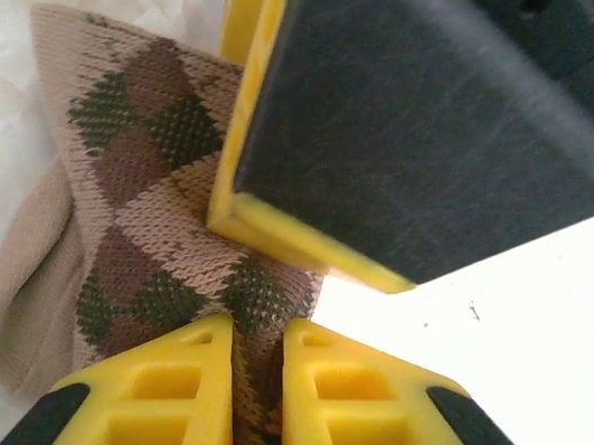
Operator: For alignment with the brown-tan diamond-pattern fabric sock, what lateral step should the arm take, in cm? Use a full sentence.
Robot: The horizontal offset in the image from the tool tip to the brown-tan diamond-pattern fabric sock is 3.1 centimeters left.
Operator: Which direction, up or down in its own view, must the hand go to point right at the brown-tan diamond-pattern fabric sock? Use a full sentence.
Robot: In the camera picture, the vertical way to aim at the brown-tan diamond-pattern fabric sock is up.
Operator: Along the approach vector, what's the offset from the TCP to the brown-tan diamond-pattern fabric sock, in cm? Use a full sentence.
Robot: The gripper's remaining advance to be level with the brown-tan diamond-pattern fabric sock is 0.7 centimeters.
